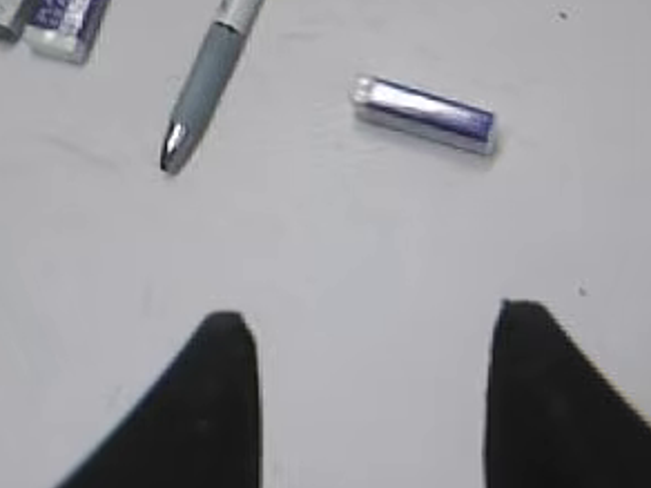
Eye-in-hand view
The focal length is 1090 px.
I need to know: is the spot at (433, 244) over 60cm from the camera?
No
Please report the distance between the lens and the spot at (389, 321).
36.1cm
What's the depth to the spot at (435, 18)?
37.7cm
